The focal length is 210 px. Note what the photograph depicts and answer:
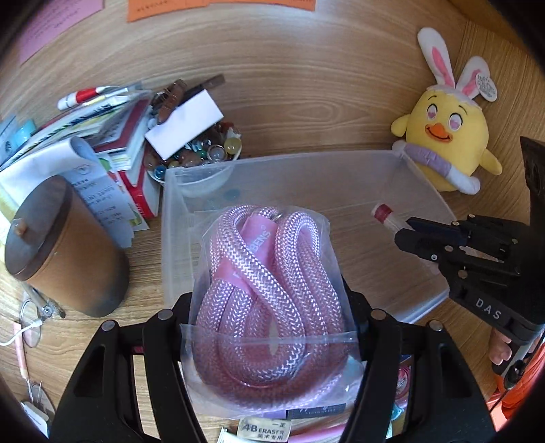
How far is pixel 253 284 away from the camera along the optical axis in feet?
0.274

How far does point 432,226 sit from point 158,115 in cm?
24.3

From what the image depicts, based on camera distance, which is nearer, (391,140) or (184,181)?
(184,181)

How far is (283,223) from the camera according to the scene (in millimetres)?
103

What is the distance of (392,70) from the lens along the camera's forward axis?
22.2 cm

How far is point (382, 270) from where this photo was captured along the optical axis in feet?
0.642

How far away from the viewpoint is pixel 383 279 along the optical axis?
18.9 centimetres

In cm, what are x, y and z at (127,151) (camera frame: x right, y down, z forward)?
(-12.0, -5.7, 13.7)

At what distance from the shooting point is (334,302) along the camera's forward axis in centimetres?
8.0

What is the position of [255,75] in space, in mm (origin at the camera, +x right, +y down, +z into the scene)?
(-21, -174, 207)

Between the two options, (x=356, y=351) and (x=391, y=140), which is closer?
(x=356, y=351)

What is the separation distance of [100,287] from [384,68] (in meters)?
0.432

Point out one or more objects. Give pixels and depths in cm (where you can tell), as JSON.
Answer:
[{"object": "clear plastic bin", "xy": [340, 163]}, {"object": "tube", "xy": [385, 214], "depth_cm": 15.7}, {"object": "brown lidded mug", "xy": [64, 248]}, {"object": "eraser", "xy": [263, 431]}]

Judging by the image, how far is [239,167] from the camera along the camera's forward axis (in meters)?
0.169

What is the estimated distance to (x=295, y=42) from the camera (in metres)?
0.179

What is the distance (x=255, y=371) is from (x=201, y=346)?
22 millimetres

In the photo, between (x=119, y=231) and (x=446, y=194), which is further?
(x=446, y=194)

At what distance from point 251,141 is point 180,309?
9.82 inches
